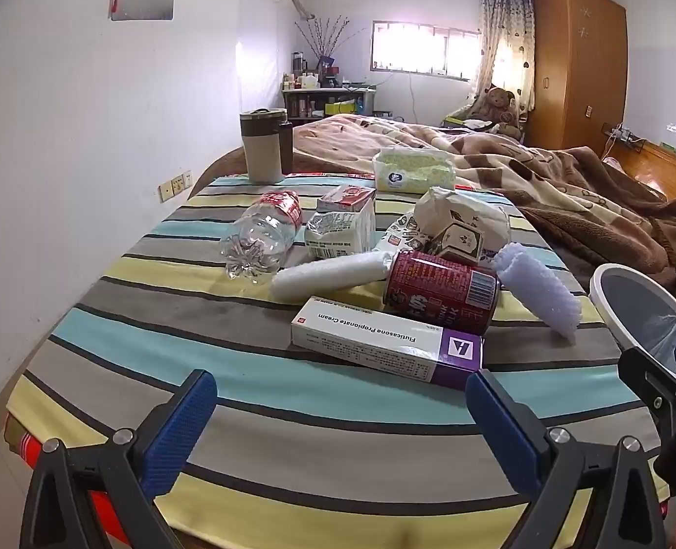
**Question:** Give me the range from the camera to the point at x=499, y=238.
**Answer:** roughly 25 cm

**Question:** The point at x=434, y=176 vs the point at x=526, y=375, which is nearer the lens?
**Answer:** the point at x=526, y=375

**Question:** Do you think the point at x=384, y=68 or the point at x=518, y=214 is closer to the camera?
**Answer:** the point at x=518, y=214

